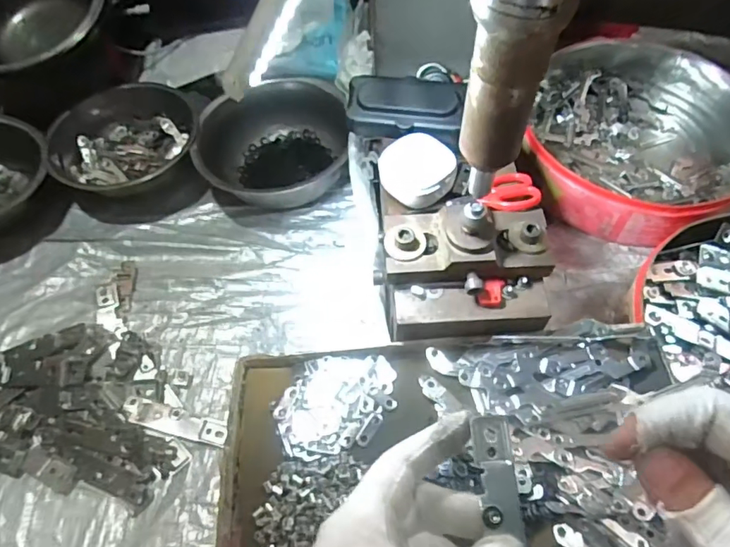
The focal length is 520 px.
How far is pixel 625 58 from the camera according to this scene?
1.972 ft

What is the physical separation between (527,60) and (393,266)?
0.171 meters

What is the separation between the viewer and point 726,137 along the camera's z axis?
0.552 m

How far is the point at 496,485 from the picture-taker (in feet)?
0.828

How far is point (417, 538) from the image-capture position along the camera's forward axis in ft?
0.859

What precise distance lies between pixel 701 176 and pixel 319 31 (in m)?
0.440

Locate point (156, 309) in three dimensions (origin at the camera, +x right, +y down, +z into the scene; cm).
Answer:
(-19.0, 3.3, 49.1)

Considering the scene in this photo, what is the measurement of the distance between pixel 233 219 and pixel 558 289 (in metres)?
0.330

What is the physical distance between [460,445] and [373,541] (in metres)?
0.064

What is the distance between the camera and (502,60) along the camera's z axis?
223mm

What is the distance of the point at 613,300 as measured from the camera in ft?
1.560

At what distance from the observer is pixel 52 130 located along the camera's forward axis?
0.549m

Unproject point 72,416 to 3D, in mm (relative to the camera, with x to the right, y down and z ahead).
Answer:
(-230, 113, 426)

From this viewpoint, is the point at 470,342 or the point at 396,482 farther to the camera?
the point at 470,342

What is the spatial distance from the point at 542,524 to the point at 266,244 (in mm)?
343

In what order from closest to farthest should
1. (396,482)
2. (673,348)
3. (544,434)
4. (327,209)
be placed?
(396,482)
(544,434)
(673,348)
(327,209)

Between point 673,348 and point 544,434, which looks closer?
point 544,434

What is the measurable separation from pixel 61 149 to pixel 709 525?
2.017ft

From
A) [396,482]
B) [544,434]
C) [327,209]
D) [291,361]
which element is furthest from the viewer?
[327,209]

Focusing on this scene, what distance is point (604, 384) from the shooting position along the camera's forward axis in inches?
13.89

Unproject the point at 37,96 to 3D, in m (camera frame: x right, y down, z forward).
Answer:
(-0.332, -0.180, 0.552)

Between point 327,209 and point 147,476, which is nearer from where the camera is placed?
point 147,476

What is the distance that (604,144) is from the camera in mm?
566
